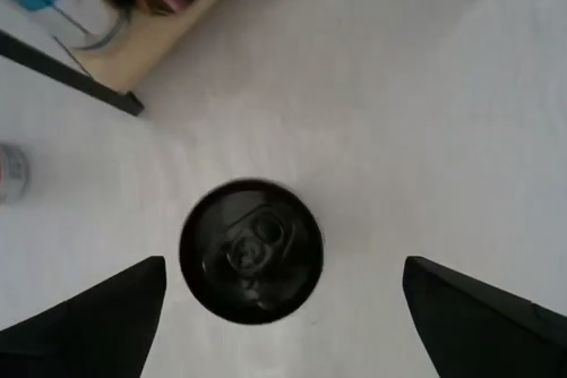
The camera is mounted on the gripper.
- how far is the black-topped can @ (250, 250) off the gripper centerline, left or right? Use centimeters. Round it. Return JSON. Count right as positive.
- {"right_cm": -1}
